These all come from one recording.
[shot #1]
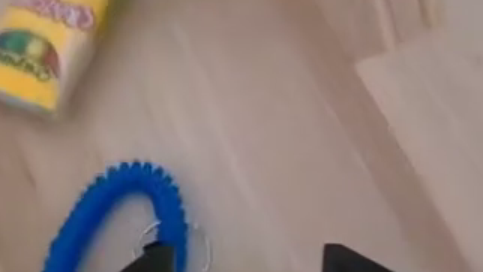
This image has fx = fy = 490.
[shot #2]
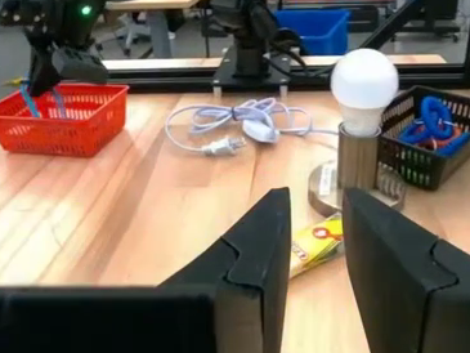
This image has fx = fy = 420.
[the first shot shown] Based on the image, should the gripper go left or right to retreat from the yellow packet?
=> right
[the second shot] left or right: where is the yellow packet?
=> right
